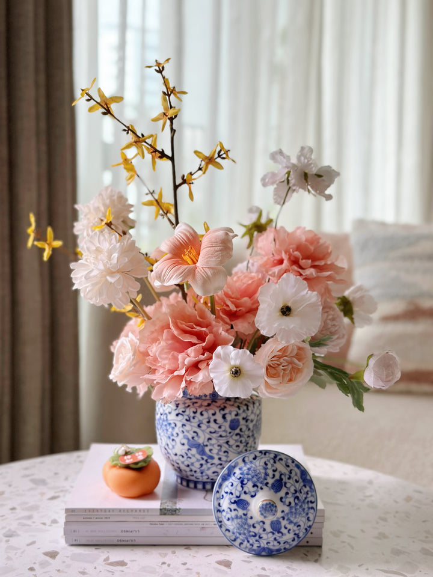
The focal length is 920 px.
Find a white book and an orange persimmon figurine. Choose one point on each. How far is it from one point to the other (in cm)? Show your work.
White book: pixel (151, 504), depth ≈ 103.4 cm
Orange persimmon figurine: pixel (132, 472), depth ≈ 105.0 cm
Difference in the image plane ≈ 4.1 cm
Depth difference = 105.0 - 103.4 = 1.6 cm
Distance = √(difference in the image plane² + depth difference²) = √(4.1² + 1.6²) = 4.4 cm
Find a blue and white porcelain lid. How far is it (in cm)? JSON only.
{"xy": [264, 502], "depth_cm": 96.7}
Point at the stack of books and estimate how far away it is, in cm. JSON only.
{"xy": [151, 509], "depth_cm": 102.1}
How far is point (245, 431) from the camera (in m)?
1.04
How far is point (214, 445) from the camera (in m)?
1.03
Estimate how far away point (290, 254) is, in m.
1.00
